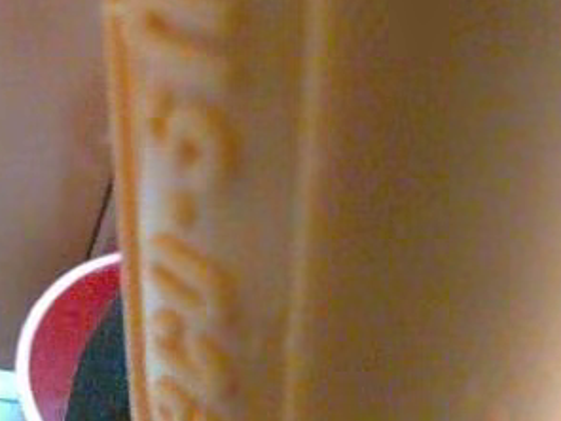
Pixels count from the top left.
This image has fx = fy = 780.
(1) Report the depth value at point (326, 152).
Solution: about 48 mm
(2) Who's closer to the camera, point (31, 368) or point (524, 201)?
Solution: point (524, 201)
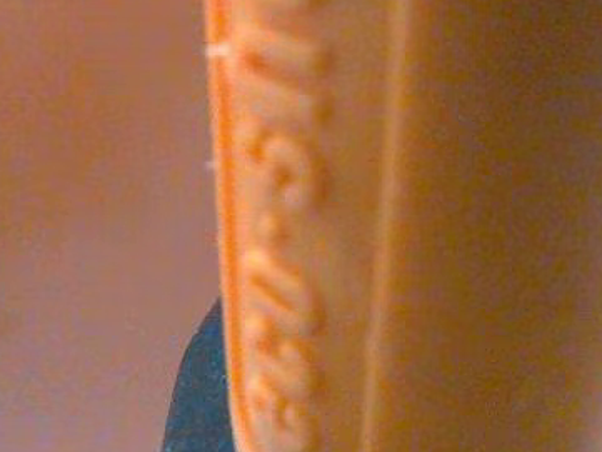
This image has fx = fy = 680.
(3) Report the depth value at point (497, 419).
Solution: about 59 mm
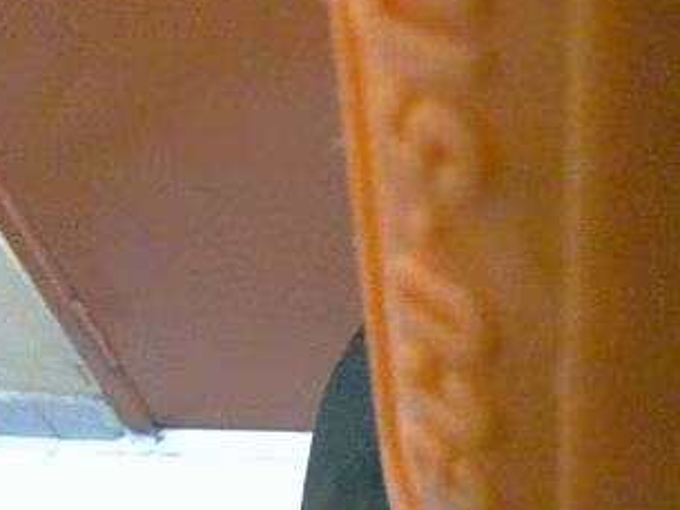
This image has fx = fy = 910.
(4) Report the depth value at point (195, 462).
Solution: about 1112 mm
